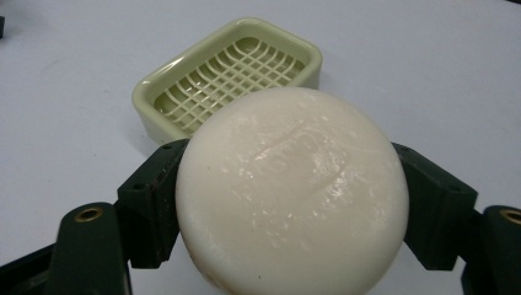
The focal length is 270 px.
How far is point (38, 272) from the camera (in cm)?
6.0
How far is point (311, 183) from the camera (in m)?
0.068
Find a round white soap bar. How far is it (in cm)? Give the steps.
Location: (291, 197)
Edge pixels: (177, 191), (407, 191)
Size in pixels = 407 - 177 = 230 px
Actual size ≈ 6.2 cm
Distance = focal length · actual size / size in pixels = 270 · 6.2 / 230 = 7.3 cm
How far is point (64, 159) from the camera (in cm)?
18.6
